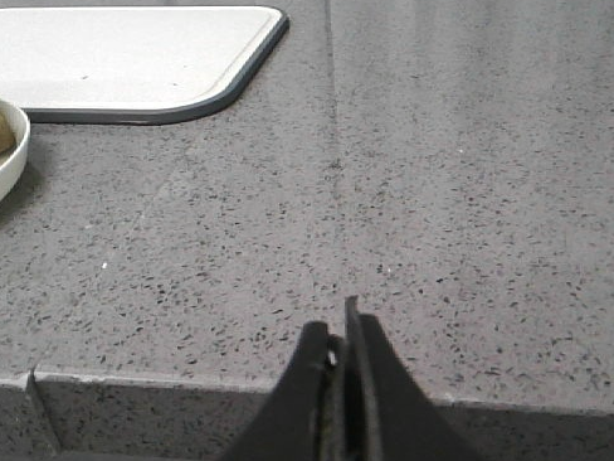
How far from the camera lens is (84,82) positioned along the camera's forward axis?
1.374 ft

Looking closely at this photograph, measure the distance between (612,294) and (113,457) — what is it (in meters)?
0.19

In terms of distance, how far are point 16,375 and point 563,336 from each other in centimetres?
18.0

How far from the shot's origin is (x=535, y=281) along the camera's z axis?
0.23m

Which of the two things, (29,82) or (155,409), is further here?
(29,82)

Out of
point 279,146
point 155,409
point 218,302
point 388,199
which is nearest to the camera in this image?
point 155,409

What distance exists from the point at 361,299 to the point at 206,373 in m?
0.06

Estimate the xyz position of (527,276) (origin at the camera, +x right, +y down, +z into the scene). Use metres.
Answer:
(0.083, 0.017, 0.232)

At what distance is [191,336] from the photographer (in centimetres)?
21.9

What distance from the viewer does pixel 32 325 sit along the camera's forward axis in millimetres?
231

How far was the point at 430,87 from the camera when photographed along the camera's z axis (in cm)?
39.3

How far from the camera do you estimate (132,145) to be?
35.0 centimetres

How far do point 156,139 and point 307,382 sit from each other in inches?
11.29

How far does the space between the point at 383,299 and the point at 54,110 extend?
0.838 ft

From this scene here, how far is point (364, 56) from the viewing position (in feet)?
1.48

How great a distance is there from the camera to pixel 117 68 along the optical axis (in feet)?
1.44

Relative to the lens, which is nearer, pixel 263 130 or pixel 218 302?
pixel 218 302

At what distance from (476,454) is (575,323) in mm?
156

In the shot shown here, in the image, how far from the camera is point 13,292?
0.25m

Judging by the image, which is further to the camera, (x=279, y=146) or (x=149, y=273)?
(x=279, y=146)

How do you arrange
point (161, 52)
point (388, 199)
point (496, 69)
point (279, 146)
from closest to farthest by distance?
point (388, 199), point (279, 146), point (496, 69), point (161, 52)

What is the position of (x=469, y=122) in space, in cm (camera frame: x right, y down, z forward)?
(9.3, -6.1, 34.7)

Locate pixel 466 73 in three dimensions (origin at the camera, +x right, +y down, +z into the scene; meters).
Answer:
(0.107, -0.106, 0.411)
